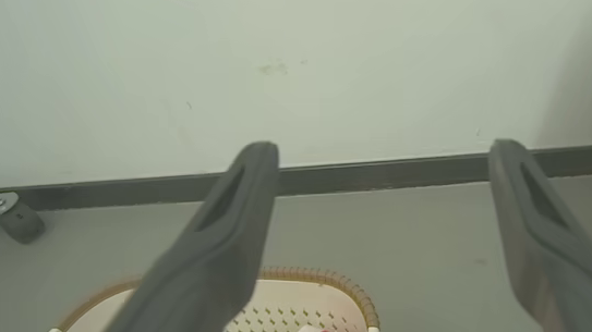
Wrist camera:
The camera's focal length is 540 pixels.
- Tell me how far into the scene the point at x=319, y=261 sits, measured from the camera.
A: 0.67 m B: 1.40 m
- A
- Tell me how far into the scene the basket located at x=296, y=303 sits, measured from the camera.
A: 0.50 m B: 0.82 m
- A
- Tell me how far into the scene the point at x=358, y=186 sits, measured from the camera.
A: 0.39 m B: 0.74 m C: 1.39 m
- B
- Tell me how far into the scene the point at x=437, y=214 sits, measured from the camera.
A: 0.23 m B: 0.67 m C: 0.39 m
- B
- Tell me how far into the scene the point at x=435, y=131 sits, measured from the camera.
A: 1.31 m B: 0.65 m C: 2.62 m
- B
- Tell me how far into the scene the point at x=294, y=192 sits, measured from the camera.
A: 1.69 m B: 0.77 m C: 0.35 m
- B
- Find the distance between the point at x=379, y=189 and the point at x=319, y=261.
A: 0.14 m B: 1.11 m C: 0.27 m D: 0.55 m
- A
